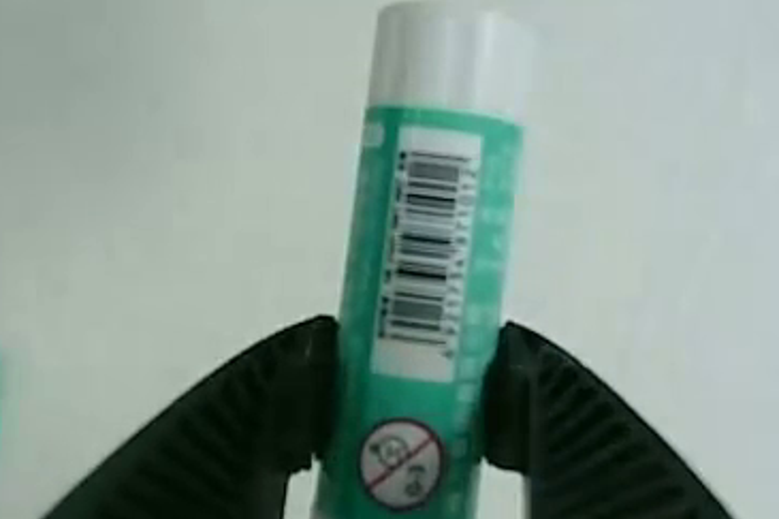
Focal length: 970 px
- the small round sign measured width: 0.01 meters
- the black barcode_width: 0.01 meters
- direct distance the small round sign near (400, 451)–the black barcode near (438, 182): 0.03 meters
